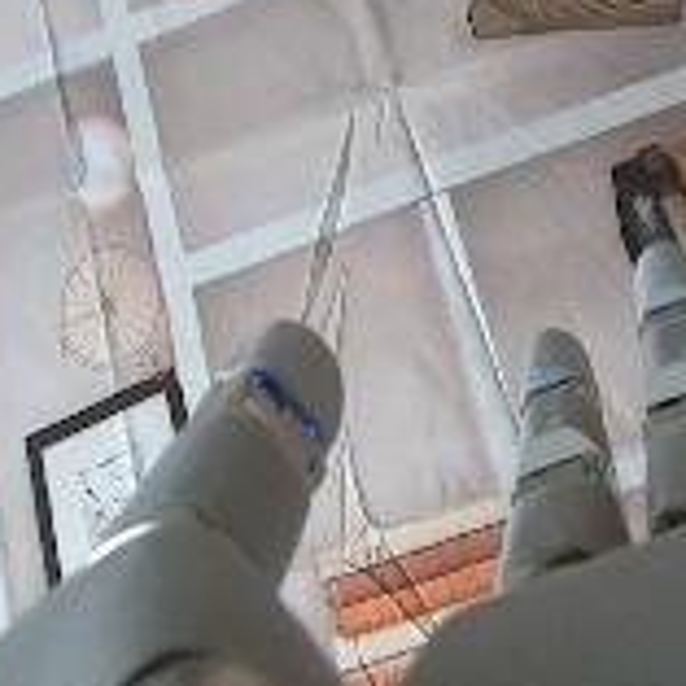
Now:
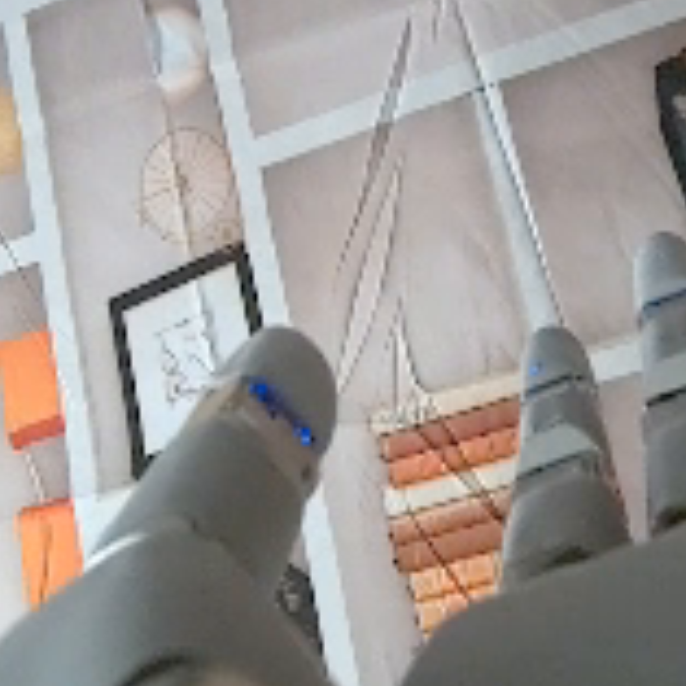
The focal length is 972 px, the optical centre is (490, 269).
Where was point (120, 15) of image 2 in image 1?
[39, 126]
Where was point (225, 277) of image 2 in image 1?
[154, 408]
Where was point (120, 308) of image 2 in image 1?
[38, 446]
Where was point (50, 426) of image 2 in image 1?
out of view
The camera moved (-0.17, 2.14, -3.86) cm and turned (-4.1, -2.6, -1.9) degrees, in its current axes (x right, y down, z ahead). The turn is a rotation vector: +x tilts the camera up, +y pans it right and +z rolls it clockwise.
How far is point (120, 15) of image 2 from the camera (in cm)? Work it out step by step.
In image 1: (39, 126)
Lens distortion: small, but non-square pixels can throw off triangulation
Depth by eye ≈ 64.0 cm
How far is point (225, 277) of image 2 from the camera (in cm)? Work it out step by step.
In image 1: (154, 408)
Lens distortion: small, but non-square pixels can throw off triangulation
Depth by eye ≈ 59.3 cm
